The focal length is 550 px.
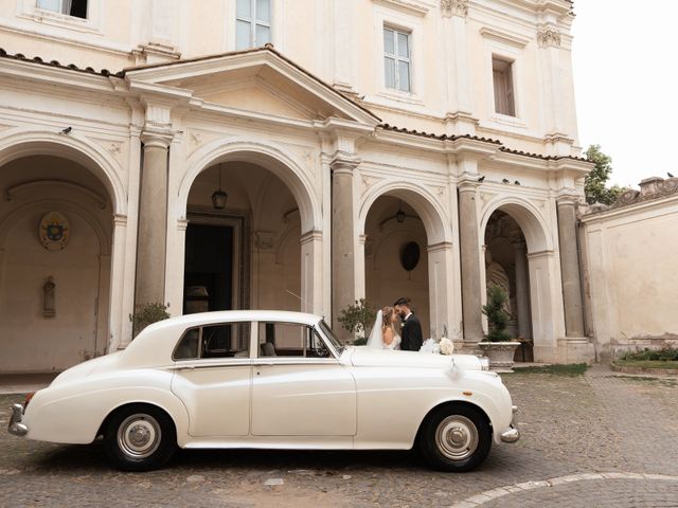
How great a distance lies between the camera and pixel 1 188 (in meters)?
12.7

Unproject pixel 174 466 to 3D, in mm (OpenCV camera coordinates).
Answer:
(-1433, 1847, 4746)

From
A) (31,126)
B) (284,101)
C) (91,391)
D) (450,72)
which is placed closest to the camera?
(91,391)

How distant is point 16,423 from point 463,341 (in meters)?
10.5

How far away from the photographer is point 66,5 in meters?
10.9

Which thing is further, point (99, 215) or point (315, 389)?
point (99, 215)

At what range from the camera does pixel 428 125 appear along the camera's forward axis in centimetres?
1435

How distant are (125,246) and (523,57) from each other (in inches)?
511

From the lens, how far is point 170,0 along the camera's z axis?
1133 centimetres

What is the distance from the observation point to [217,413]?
15.3 feet

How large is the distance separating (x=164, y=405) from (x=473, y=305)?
33.1 ft

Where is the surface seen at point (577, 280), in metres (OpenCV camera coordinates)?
(6.77, 0.77, 15.47)

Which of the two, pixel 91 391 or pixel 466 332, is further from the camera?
pixel 466 332

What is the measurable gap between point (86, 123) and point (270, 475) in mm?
8241

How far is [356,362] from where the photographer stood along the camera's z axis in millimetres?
4875

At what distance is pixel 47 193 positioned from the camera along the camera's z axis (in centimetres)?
1320

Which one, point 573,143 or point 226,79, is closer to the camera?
point 226,79

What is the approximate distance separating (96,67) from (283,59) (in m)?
3.67

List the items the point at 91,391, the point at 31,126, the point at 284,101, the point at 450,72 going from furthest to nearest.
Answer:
the point at 450,72
the point at 284,101
the point at 31,126
the point at 91,391

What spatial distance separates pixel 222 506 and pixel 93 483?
4.03ft

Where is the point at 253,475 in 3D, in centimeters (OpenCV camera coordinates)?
(-71, 184, 452)

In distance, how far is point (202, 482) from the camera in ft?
14.2

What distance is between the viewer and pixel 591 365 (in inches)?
569
